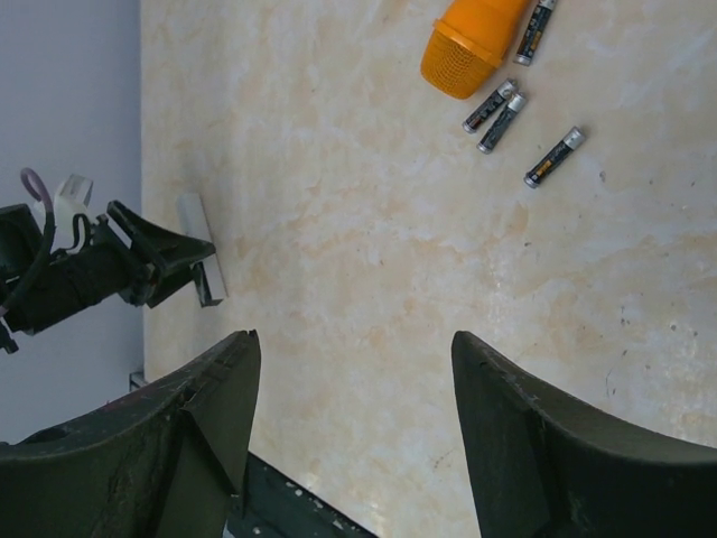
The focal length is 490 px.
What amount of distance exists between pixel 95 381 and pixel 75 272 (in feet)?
1.43

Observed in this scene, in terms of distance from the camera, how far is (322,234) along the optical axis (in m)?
0.46

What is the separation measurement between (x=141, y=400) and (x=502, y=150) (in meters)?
0.29

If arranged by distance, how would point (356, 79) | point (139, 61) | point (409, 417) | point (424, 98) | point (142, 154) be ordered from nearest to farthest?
1. point (424, 98)
2. point (409, 417)
3. point (356, 79)
4. point (142, 154)
5. point (139, 61)

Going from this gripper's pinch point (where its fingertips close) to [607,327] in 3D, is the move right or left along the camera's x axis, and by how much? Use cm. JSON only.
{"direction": "right", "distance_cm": 14.5}

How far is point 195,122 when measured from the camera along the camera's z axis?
2.120 feet

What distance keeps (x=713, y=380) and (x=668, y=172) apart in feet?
0.36

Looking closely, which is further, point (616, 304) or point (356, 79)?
point (356, 79)

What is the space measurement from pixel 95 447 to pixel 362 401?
38.0cm

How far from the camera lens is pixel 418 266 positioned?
37.6 cm

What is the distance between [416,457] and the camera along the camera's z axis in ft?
1.26

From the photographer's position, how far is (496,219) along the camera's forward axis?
0.33 metres

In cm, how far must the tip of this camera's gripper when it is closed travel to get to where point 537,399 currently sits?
6.9

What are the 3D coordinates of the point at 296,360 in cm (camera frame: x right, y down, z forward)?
(-6.4, 9.4, 50.0)

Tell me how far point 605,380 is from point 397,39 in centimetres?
29.1

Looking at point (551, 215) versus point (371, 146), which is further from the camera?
point (371, 146)

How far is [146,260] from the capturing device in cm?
52.8

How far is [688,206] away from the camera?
24.3 cm

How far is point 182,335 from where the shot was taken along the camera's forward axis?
27.74 inches

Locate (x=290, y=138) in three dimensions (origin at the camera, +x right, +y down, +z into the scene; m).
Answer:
(-0.068, -0.132, 0.491)

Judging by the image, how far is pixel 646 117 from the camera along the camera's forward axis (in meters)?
0.26

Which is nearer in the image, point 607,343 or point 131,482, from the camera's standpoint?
point 131,482

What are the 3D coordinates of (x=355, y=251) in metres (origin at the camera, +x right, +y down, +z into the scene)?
(-0.002, -0.015, 0.427)

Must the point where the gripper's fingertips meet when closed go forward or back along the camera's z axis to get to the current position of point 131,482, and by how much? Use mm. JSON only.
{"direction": "back", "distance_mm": 82}

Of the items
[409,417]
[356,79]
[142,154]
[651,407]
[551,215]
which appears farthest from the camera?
[142,154]

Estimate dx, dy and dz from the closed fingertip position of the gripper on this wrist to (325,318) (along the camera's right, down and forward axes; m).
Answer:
(-0.029, 0.026, 0.313)

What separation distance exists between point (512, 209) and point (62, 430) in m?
0.29
